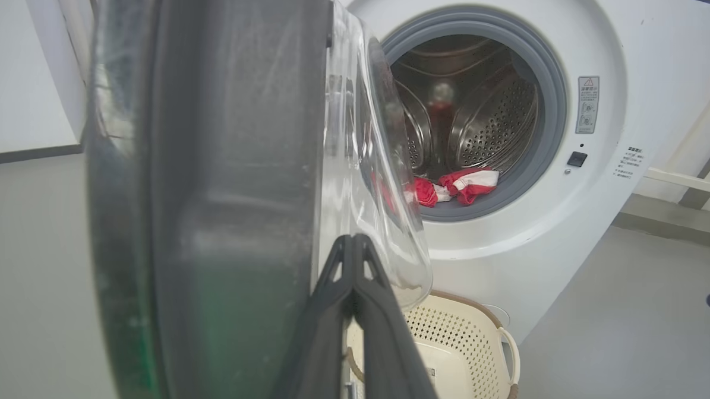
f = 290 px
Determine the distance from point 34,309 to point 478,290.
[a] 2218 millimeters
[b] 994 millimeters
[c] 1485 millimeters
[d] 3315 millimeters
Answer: b
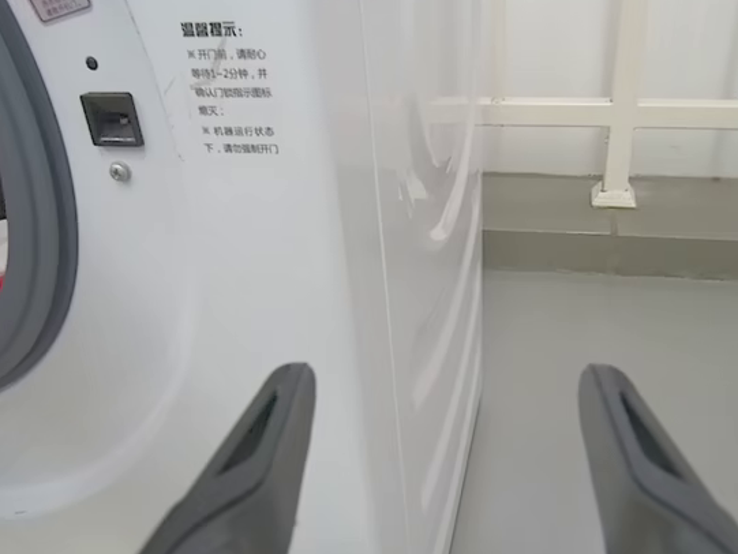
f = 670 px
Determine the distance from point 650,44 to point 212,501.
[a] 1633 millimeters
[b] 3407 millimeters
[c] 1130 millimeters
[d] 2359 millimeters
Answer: c
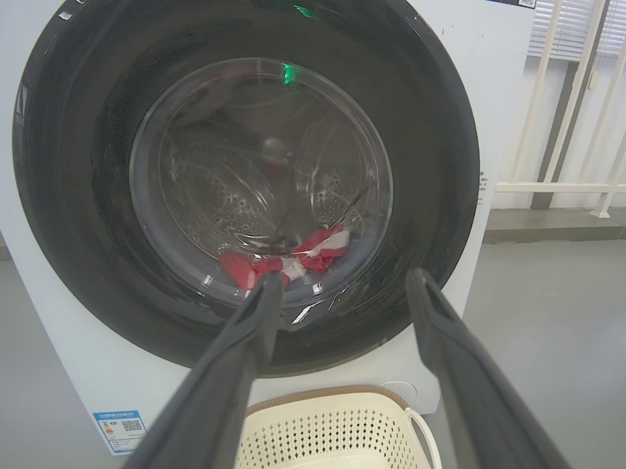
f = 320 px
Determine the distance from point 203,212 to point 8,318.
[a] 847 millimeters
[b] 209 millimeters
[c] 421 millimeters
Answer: a
